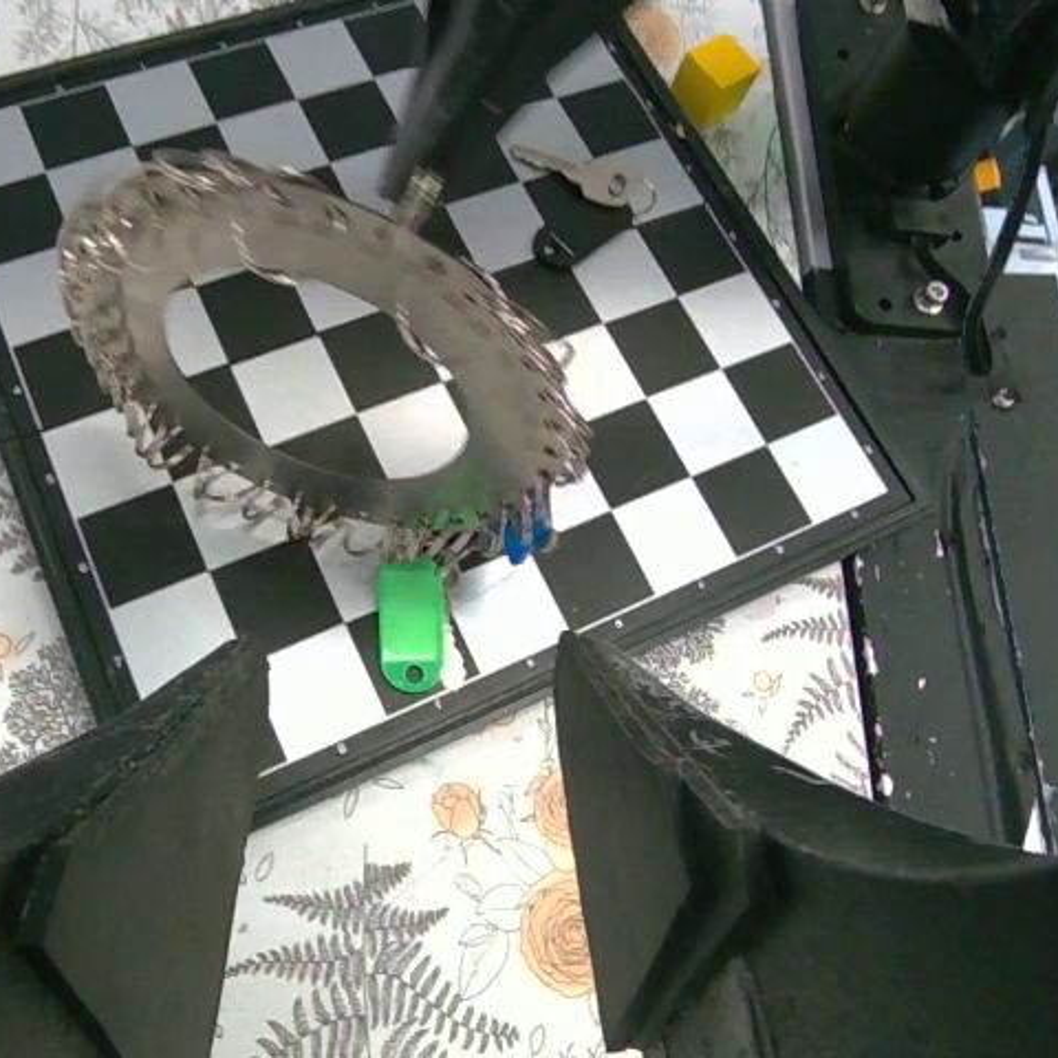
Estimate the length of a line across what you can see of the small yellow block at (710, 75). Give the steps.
True span ~ 3.3 cm
Edge pixels: (688, 54), (740, 105)
Apparent span = sqrt((740 - 688)**2 + (105 - 54)**2) = 73 px
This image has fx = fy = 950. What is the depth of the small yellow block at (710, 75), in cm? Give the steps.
Distance from the camera = focal length * true span / apparent span = 950 * 3.3 / 73 = 42.9 cm
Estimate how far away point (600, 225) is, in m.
0.393
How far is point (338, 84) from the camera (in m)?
0.402
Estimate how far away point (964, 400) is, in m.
0.405
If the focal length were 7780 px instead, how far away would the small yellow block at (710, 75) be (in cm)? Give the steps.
Distance from the camera = focal length * true span / apparent span = 7780 * 3.3 / 73 = 351.7 cm
